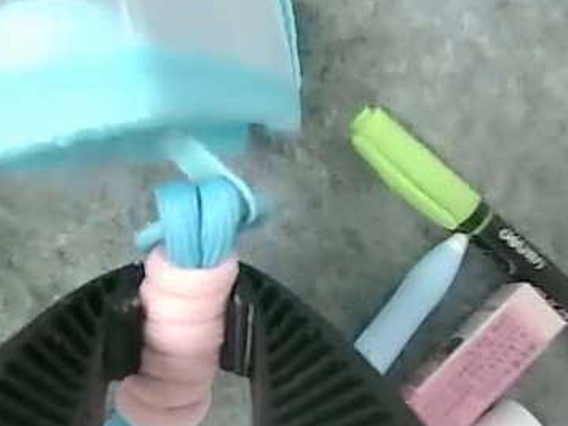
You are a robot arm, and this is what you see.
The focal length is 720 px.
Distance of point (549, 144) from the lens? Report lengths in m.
0.226 m.
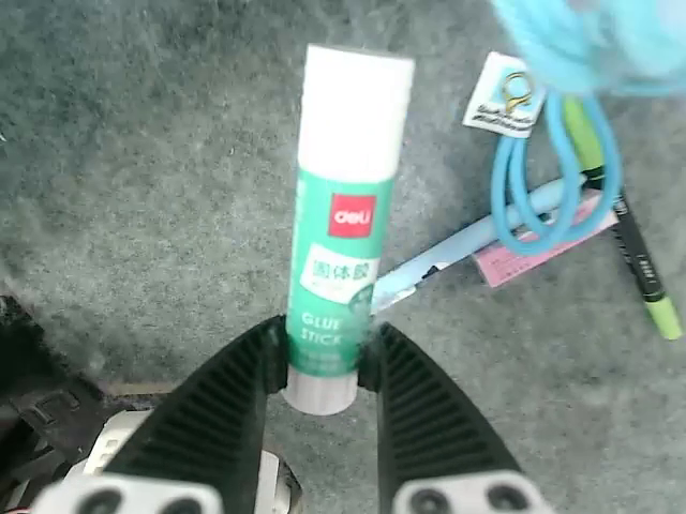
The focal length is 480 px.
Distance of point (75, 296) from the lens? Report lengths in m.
0.242 m.
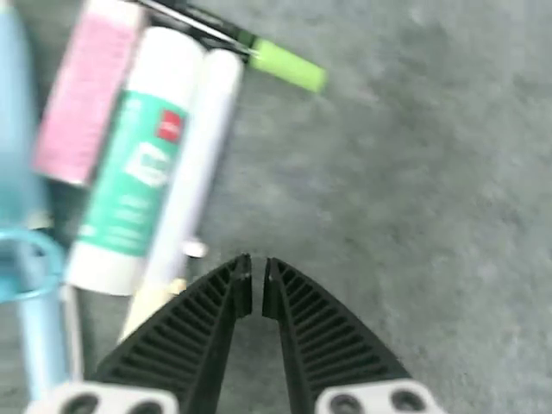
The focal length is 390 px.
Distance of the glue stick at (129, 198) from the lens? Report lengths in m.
0.137 m.
